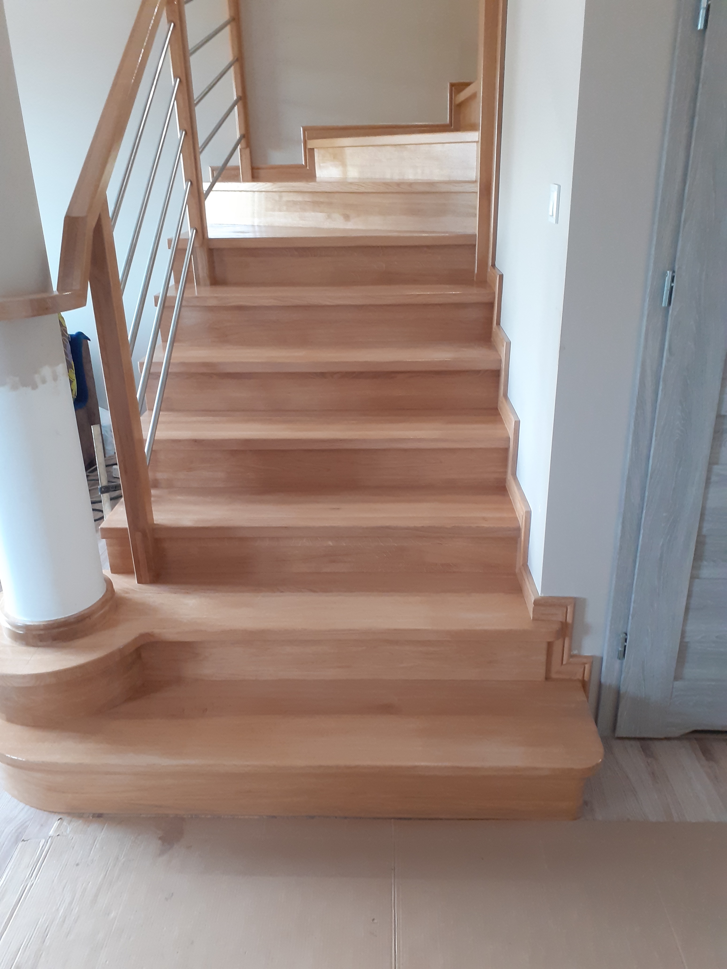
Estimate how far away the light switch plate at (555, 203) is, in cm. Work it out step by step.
Edge pixels: (555, 184), (552, 223)
True span ≈ 9.3 cm
Span in pixels = sqrt((555 - 552)^2 + (223 - 184)^2) = 39 px
Focal length ≈ 760 px
Distance = focal length * true span / span in pixels = 760 * 9.3 / 39 = 181.2 cm
